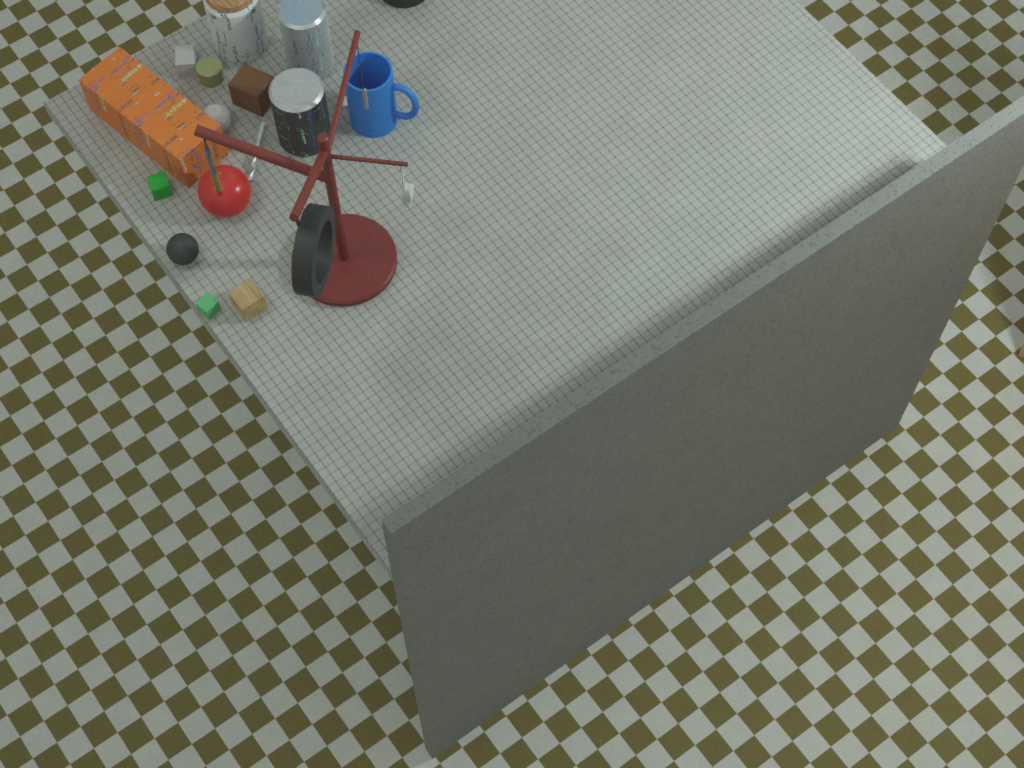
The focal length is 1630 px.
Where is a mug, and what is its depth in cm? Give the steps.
Position in the image: (377, 96)
Edges: (353, 63), (394, 127)
Apparent size = sqrt((394 - 353)**2 + (127 - 63)**2) = 76 px
Physical size ~ 10.3 cm
Depth = focal length * physical size / apparent size = 1630 * 10.3 / 76 = 220.9 cm
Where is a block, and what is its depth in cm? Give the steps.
Position in the image: (251, 90)
Edges: (231, 80), (268, 97)
Apparent size = sqrt((268 - 231)**2 + (97 - 80)**2) = 41 px
Physical size ~ 5.7 cm
Depth = focal length * physical size / apparent size = 1630 * 5.7 / 41 = 226.6 cm
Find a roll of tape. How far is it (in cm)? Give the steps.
Position in the image: (313, 250)
Edges: (305, 295), (320, 205)
Apparent size = sqrt((320 - 305)**2 + (295 - 205)**2) = 91 px
Physical size ~ 10.5 cm
Depth = focal length * physical size / apparent size = 1630 * 10.5 / 91 = 188.1 cm
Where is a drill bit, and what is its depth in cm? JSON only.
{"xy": [257, 142], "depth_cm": 224.2}
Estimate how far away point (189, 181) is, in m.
2.209
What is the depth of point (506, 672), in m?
2.470
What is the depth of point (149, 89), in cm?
221.1
